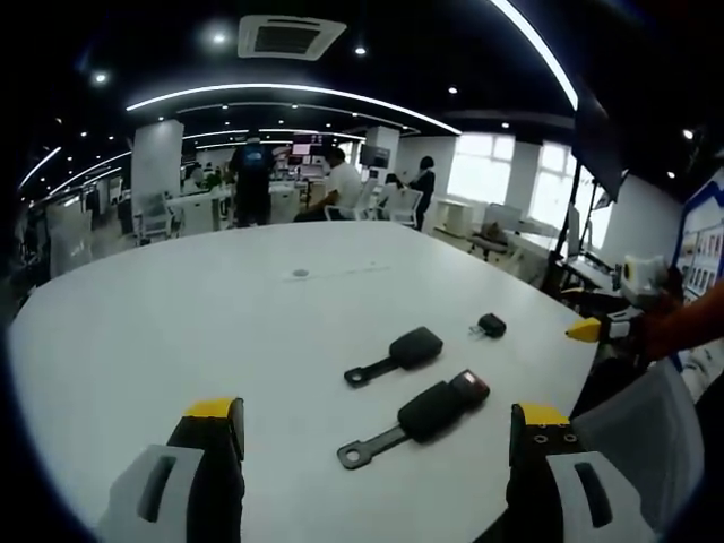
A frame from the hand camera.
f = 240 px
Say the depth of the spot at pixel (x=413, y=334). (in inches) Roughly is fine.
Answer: 15
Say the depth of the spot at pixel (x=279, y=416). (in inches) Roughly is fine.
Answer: 9
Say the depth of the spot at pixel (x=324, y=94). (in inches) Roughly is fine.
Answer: 150
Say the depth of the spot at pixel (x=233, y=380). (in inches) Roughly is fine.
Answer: 10
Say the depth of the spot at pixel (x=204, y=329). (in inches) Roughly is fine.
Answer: 13
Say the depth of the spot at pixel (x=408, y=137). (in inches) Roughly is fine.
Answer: 249
